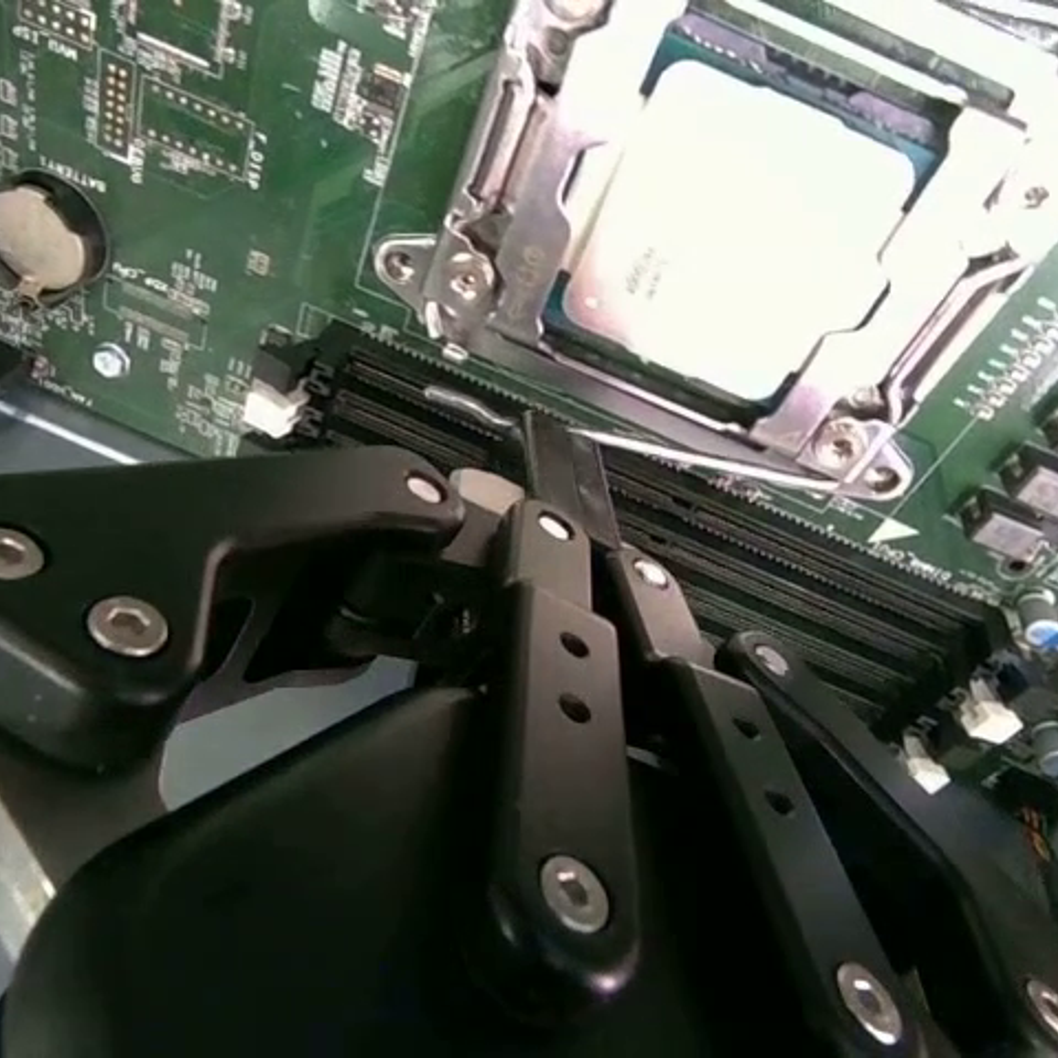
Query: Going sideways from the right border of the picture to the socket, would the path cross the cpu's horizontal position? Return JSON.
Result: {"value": "yes"}
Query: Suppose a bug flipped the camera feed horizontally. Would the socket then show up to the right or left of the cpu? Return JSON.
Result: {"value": "right"}
